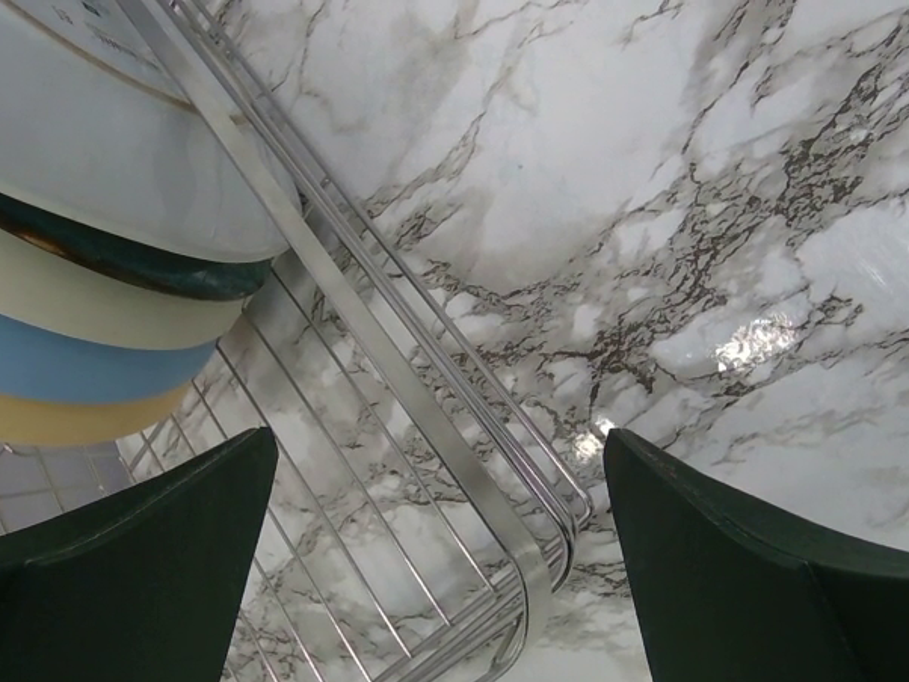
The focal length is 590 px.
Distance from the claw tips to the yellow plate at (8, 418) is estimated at 0.175 meters.
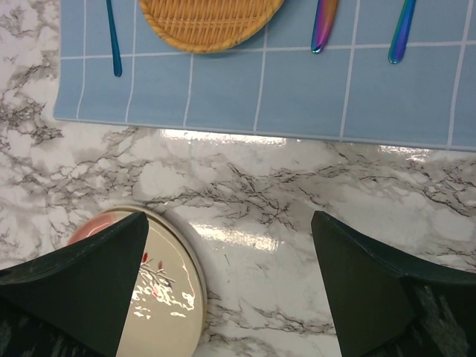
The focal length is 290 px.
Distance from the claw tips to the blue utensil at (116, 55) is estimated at 0.306 meters.
